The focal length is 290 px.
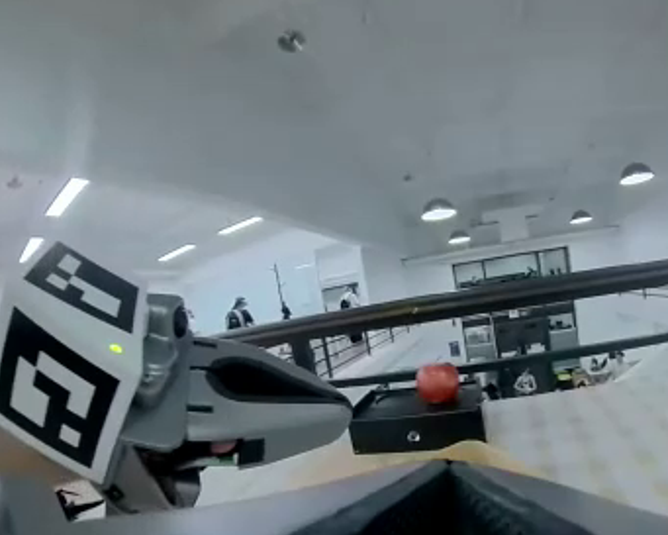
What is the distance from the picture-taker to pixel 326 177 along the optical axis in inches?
154.80

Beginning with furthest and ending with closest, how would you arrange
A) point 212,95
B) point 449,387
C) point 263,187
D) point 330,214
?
point 330,214 → point 263,187 → point 212,95 → point 449,387

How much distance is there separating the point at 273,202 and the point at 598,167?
4900mm

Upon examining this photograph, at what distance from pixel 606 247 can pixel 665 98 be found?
317.8 cm

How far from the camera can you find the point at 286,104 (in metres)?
3.078

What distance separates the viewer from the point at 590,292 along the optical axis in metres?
0.591

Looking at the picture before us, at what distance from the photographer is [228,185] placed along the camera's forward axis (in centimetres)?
295.1

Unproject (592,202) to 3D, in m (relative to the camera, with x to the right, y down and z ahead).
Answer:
(4.642, -1.470, 4.130)

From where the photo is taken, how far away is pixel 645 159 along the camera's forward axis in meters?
2.654

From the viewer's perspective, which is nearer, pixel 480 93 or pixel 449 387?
pixel 449 387

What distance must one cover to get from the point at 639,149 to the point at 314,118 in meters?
4.460

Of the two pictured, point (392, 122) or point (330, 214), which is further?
point (330, 214)

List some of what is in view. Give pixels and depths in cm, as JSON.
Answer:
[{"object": "box", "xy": [418, 422], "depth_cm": 43.3}]

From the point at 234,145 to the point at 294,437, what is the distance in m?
3.144

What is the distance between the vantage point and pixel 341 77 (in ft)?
9.141

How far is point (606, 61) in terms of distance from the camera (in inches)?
76.90

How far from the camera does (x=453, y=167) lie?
4.227 m

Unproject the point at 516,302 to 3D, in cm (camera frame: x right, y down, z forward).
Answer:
(48.6, 8.6, 69.2)
